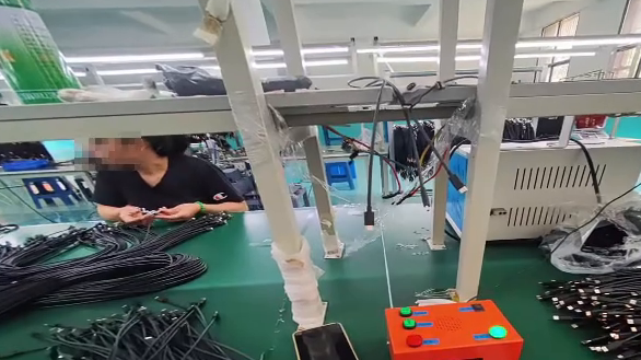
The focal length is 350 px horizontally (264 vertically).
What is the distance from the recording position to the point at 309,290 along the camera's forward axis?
21.41 inches

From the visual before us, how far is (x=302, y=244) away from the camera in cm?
52.2

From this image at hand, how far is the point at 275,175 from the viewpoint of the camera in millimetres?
484

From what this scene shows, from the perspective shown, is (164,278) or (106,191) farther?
(106,191)

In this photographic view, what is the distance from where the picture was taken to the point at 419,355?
1.093ft

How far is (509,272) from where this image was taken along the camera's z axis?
65.1 centimetres

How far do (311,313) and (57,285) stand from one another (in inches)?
25.36

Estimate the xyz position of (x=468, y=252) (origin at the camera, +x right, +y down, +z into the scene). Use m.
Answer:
(0.232, 0.144, 0.507)

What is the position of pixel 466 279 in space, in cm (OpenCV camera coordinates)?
(24.1, 21.2, 51.7)

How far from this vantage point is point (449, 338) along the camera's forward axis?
1.111 ft

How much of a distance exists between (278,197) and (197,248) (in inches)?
27.98

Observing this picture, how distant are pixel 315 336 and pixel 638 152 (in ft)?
2.960

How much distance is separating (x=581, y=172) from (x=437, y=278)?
48.2 centimetres

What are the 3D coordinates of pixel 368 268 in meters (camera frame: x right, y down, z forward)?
(0.120, 0.302, 0.878)

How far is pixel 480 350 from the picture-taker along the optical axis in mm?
327

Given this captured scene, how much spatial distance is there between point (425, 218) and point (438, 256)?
286 millimetres

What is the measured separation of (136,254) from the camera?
102.8 cm

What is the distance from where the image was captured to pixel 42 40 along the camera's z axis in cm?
72.0

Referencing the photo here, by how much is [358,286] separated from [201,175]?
0.965 meters
